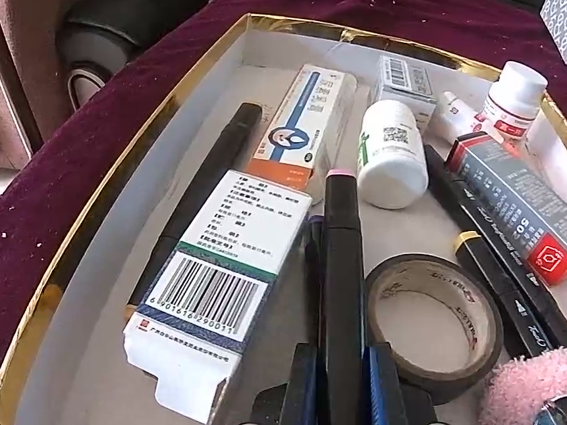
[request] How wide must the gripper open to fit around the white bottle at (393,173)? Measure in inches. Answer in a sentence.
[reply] The true width of the white bottle at (393,173) is 1.2 inches.
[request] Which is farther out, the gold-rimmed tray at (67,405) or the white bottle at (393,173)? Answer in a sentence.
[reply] Between the white bottle at (393,173) and the gold-rimmed tray at (67,405), the one that lies farther from the camera is the white bottle.
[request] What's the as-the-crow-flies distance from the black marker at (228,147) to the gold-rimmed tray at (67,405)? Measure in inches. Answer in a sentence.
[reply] From the black marker at (228,147) to the gold-rimmed tray at (67,405) it is 5.3 inches.
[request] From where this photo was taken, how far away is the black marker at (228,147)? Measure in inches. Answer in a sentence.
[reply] In camera coordinates, the black marker at (228,147) has a depth of 7.3 inches.
